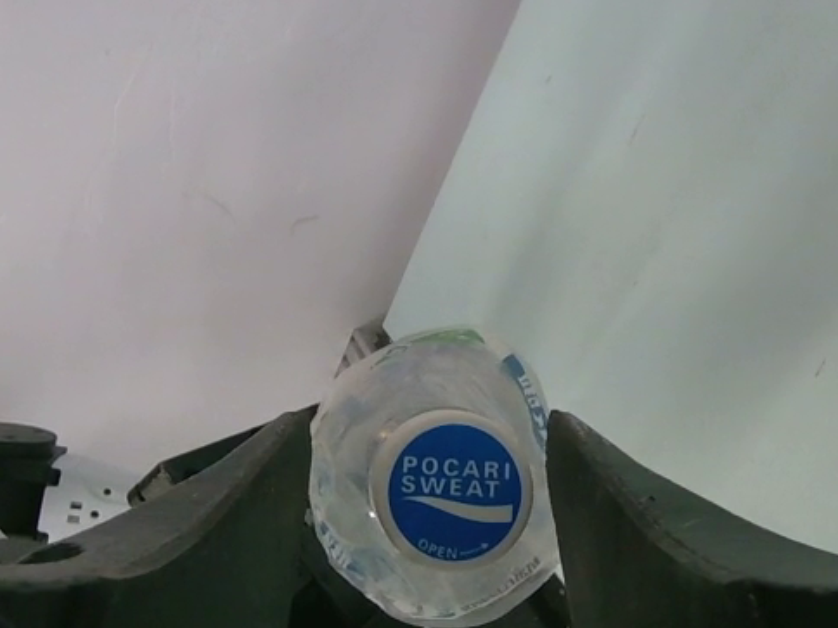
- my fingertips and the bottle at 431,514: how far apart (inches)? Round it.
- 1 inch
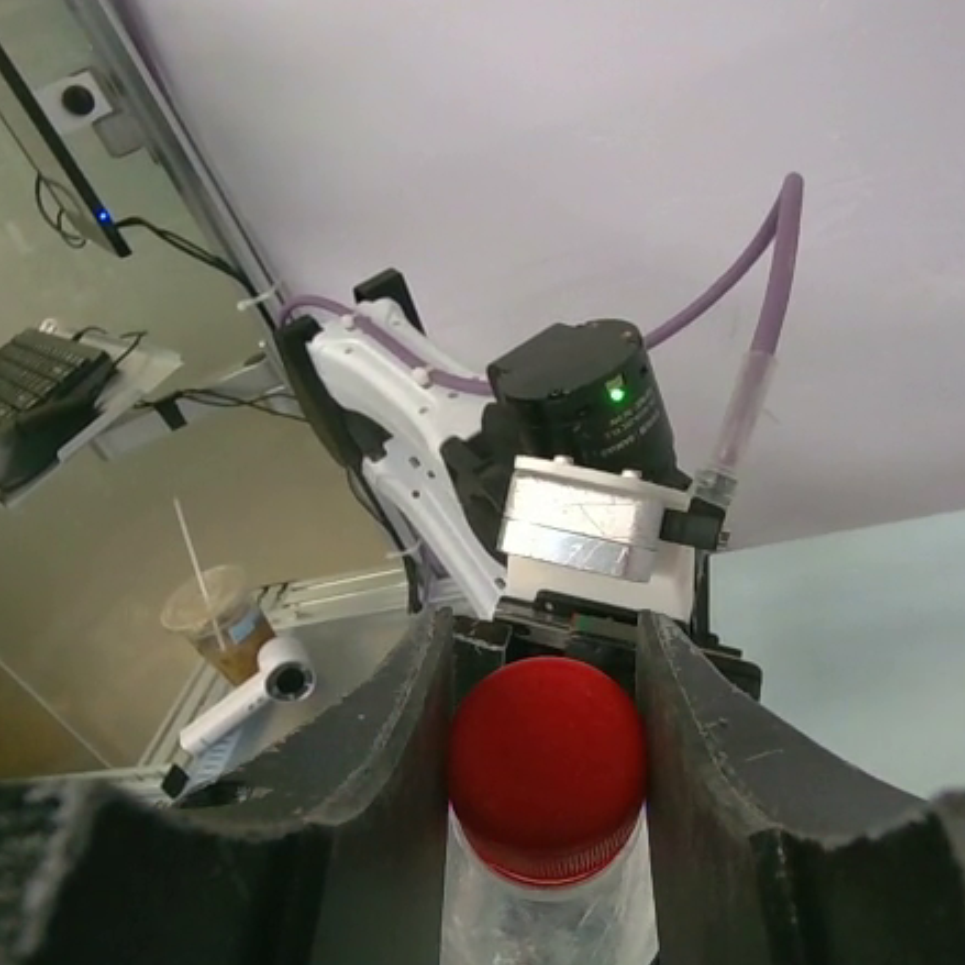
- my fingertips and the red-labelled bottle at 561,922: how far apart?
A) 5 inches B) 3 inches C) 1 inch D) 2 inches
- B
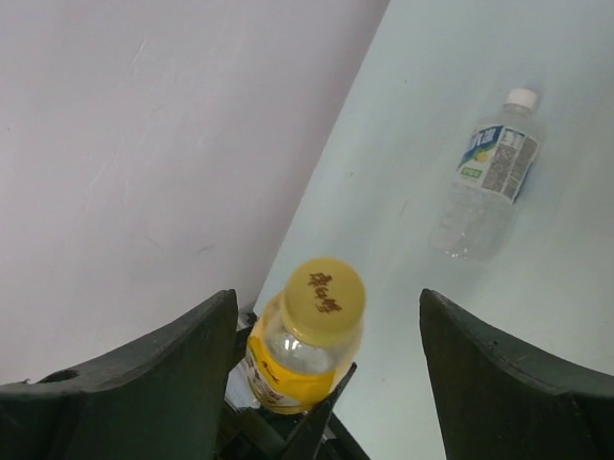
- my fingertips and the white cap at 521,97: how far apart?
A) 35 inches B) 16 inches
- B
